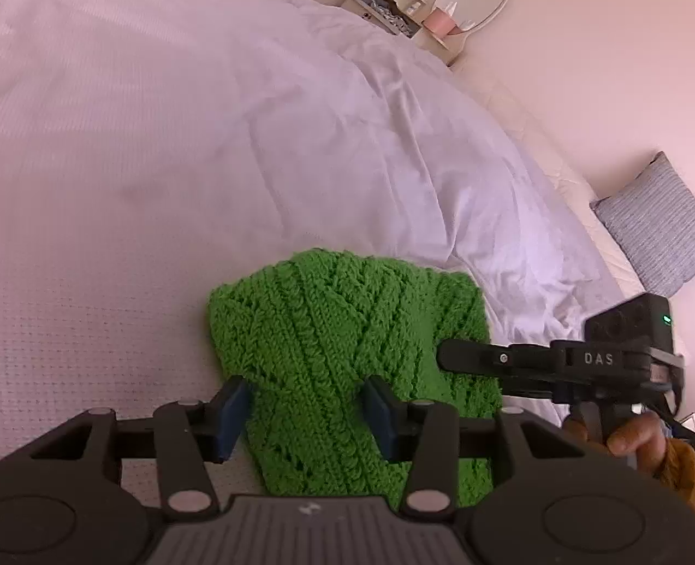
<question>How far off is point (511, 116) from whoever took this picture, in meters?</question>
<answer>1.399 m</answer>
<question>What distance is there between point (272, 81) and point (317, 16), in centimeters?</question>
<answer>61.2 cm</answer>
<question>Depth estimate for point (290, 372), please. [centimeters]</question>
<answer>14.6 cm</answer>
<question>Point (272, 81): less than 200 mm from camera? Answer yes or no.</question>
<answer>no</answer>
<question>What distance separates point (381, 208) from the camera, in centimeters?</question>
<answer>44.6 cm</answer>
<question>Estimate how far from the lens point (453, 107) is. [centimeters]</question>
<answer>76.4 cm</answer>
